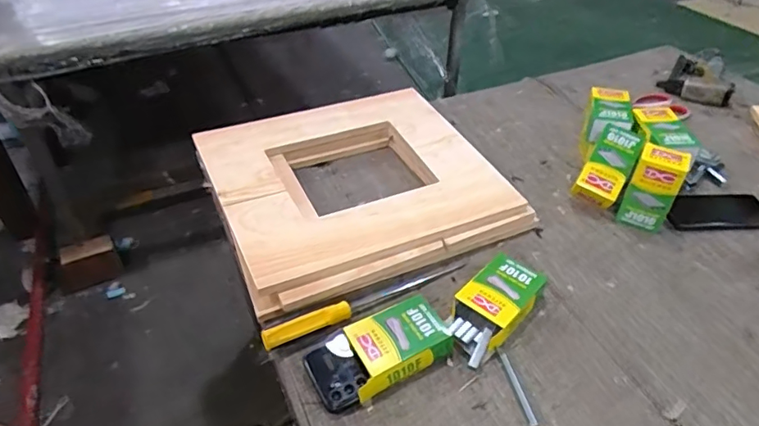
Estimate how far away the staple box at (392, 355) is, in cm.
61.9
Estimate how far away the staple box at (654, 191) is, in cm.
78.5
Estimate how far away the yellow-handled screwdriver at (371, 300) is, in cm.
67.5
